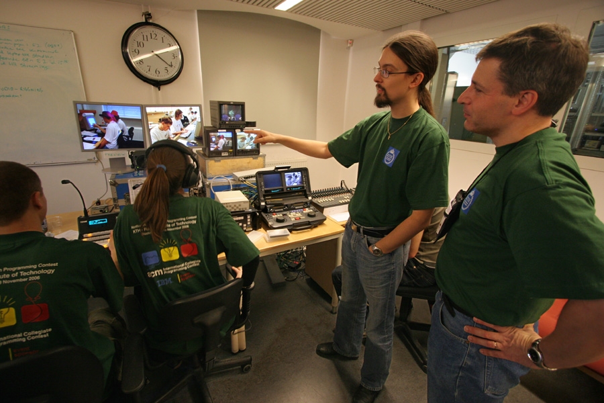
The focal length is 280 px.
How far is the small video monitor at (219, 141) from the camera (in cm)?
231.1
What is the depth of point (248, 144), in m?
2.385
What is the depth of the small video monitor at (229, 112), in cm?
244.7
